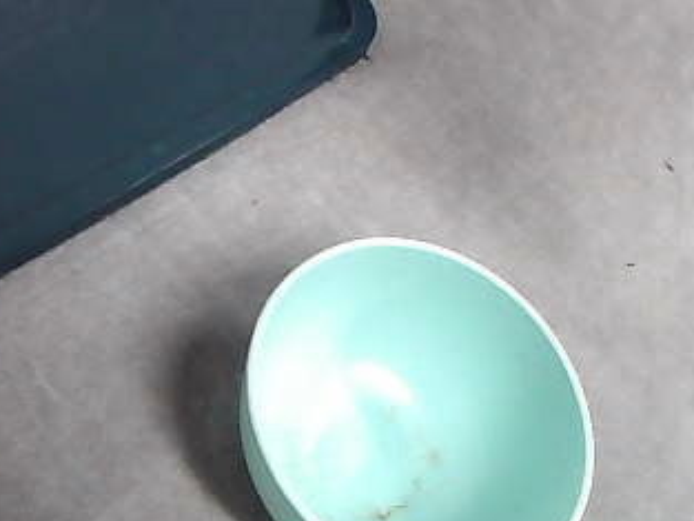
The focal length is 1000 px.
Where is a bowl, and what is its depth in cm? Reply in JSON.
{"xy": [417, 420], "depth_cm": 37.3}
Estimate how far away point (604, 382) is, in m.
0.430
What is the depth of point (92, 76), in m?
0.369
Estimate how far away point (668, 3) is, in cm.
56.7
